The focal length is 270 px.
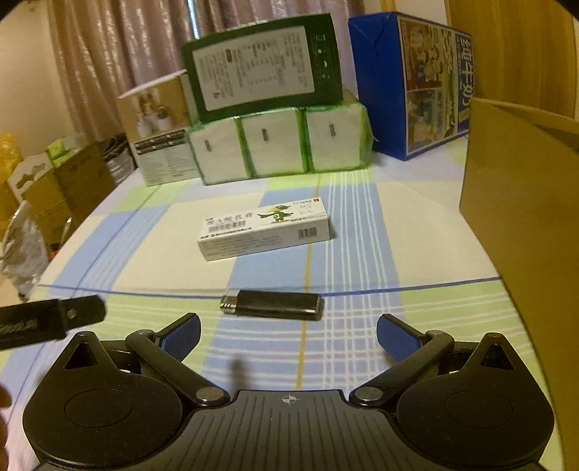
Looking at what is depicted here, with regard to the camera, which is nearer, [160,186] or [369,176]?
[369,176]

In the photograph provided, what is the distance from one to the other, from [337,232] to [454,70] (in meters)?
0.39

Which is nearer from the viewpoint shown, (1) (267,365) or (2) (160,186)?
(1) (267,365)

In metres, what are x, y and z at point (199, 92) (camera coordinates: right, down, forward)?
(-0.122, -0.216, 0.312)

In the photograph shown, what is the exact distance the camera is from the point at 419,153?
1.224 ft

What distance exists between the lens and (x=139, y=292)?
9.61 inches

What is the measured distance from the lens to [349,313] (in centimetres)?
19.3

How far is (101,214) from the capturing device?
409 millimetres

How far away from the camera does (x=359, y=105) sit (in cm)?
30.4

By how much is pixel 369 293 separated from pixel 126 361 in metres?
0.17

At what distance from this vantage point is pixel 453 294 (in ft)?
0.61

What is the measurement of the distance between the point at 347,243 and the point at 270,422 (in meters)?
0.21

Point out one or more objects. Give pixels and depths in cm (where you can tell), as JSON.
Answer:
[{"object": "white medicine box", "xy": [264, 231], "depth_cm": 24.7}, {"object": "green-wrapped tissue pack", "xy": [278, 145], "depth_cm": 35.0}, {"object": "black lighter", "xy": [271, 304], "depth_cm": 20.5}, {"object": "dark green box", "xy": [264, 65], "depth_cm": 28.3}, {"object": "blue carton", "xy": [408, 79], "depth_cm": 29.1}, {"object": "brown cardboard box", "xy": [520, 202]}]

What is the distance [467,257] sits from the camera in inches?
8.22

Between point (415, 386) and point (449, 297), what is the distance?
0.521ft

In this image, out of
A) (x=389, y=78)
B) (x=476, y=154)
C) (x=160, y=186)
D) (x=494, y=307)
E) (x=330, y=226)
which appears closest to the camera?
(x=494, y=307)

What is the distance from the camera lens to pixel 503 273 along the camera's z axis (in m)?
0.18

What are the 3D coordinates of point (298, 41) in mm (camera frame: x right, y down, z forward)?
(13, -254, 259)
